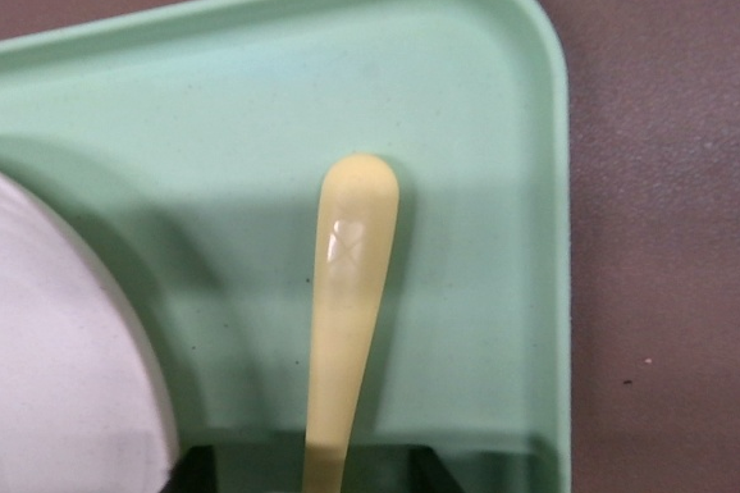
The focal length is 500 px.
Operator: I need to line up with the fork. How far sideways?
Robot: 1.4 cm to the right
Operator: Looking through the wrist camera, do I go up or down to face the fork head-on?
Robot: up
